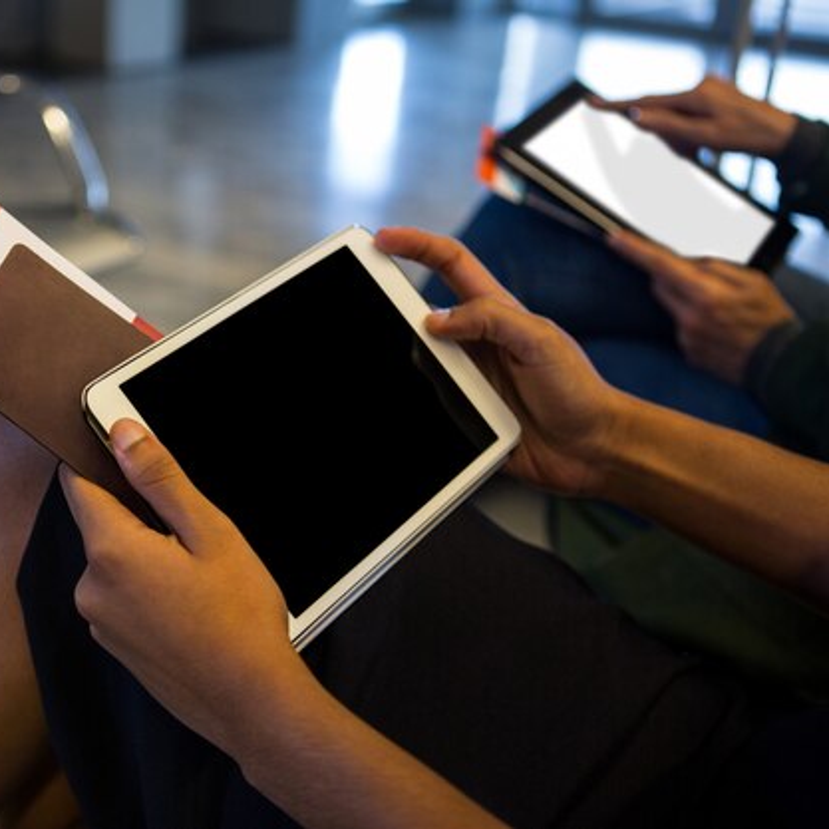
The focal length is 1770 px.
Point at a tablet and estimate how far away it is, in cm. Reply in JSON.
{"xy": [319, 420], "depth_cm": 82.1}
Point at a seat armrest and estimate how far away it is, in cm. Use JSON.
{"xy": [48, 112], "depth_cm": 174.7}
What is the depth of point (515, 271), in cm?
131.3
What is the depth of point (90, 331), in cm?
77.8
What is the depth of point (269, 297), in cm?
82.5
